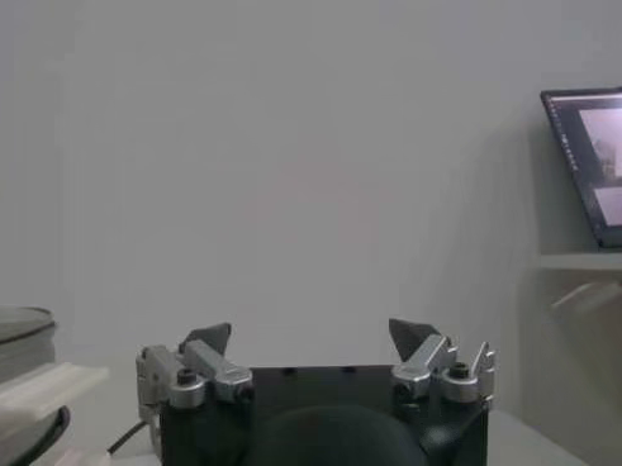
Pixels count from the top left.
- does point (569, 356) sit closer to the lens than point (58, 260) does
(yes/no)
- no
- does point (17, 84) sit closer to the lens than point (554, 194) does
(yes/no)
- yes
- Give the depth of point (276, 201) relative to the camera. I need it in cm.
- 60.4 centimeters
- Depth to point (375, 247), please. I need it in cm.
- 62.4 centimeters
- Depth reading at point (193, 74) (cm)?
- 59.6 centimeters
- What's the straight distance from point (17, 84) over to point (193, 74) (cm)?
- 24.1 centimeters
